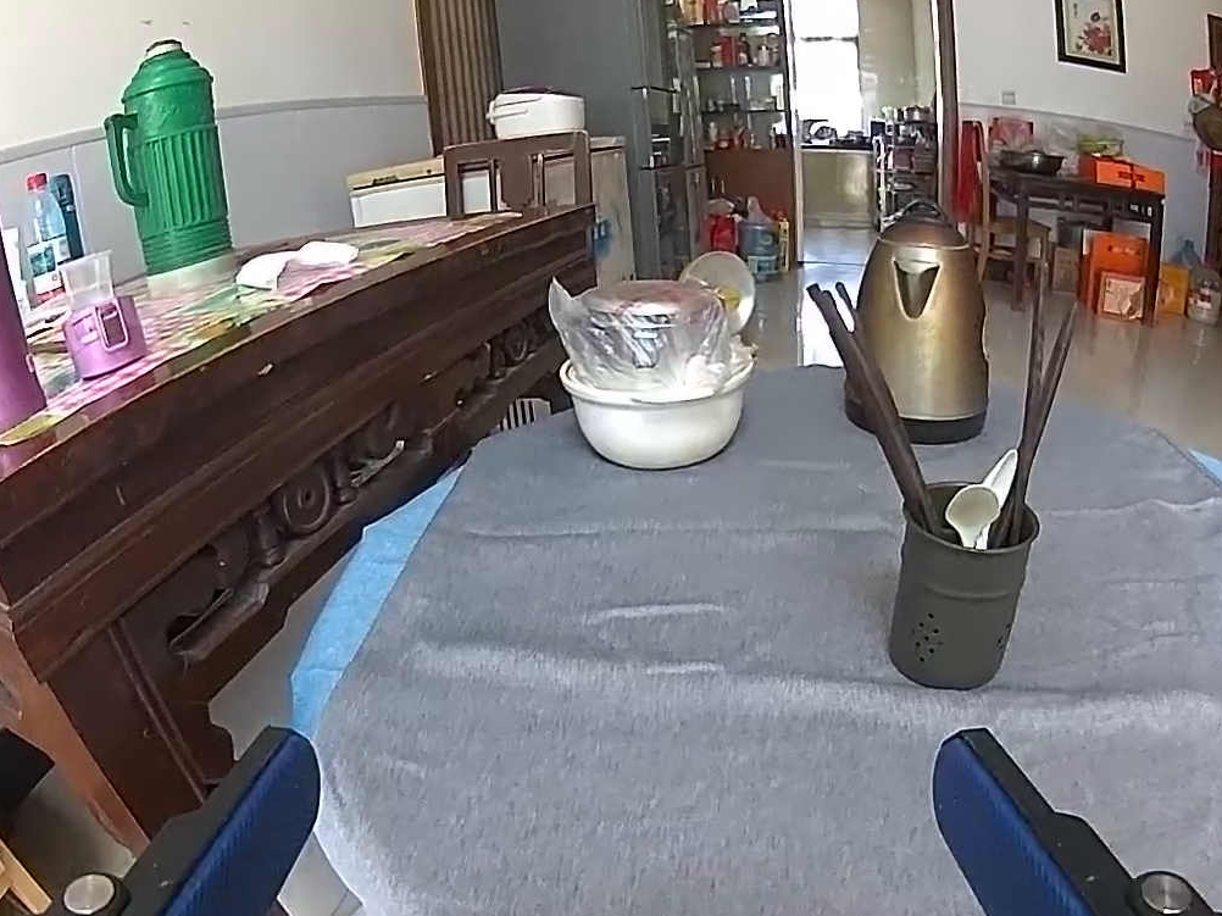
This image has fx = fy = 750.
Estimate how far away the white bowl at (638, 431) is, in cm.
68.6
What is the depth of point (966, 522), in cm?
37.3
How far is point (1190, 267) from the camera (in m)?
3.295
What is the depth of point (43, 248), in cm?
75.4
